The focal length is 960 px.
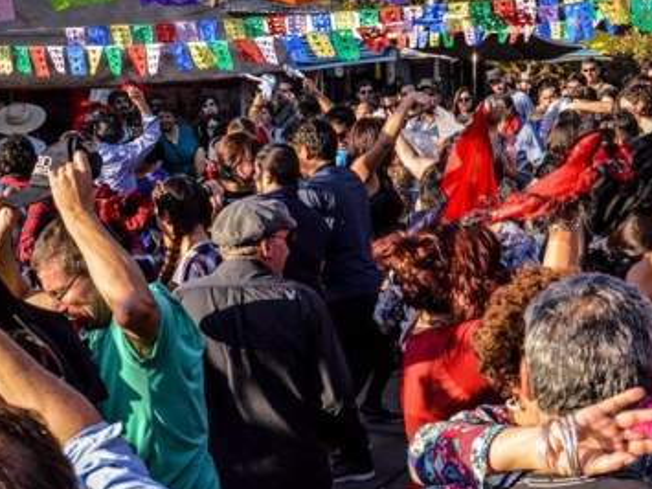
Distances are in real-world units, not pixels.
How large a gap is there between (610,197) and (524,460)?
1.97 m

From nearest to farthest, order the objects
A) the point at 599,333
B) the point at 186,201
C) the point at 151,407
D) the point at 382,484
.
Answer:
1. the point at 599,333
2. the point at 151,407
3. the point at 186,201
4. the point at 382,484

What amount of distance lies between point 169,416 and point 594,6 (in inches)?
525

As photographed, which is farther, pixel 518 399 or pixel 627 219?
pixel 627 219

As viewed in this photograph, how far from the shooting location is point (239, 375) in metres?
3.39

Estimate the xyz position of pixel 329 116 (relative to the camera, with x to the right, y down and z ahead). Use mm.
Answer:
(33, -998, 7591)

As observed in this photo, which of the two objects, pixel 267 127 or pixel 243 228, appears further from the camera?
pixel 267 127

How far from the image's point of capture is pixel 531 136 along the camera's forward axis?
31.1 ft

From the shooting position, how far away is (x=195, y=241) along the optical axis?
455cm

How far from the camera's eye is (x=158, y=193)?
15.0ft

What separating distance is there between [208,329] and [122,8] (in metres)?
15.4

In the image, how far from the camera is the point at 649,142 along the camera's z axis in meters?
3.41

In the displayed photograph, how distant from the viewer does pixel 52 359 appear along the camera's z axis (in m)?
2.38

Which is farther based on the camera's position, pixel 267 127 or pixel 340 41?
pixel 340 41

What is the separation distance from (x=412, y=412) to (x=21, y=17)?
1461 cm

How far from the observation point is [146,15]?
17615 millimetres

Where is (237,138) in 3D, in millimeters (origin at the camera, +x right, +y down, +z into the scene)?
(-560, -676, 6268)

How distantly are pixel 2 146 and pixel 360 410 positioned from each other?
2825mm

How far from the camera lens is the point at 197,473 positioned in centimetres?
299

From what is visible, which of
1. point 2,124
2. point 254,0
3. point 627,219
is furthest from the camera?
point 254,0

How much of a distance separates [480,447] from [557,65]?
30.2 m

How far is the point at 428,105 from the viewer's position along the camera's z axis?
740cm

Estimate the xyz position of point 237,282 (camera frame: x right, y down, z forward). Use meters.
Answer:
(-0.31, 0.13, 3.45)
